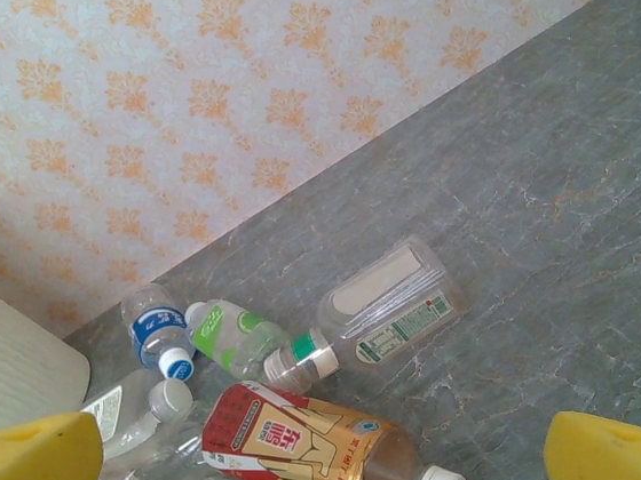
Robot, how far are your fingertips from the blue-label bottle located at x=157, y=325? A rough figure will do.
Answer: That's about 42 centimeters.
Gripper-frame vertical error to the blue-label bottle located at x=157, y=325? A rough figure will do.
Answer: The up/down offset of the blue-label bottle located at x=157, y=325 from the tool axis, in the gripper's frame, is 19 centimeters down.
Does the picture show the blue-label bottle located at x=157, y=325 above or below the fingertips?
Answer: The blue-label bottle located at x=157, y=325 appears above the fingertips in the picture.
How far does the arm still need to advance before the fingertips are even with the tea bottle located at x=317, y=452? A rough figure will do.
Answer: That'd be 12 centimeters.
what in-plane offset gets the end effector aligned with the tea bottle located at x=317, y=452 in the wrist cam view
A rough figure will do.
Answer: Shift 0 centimeters to the left and 14 centimeters down.
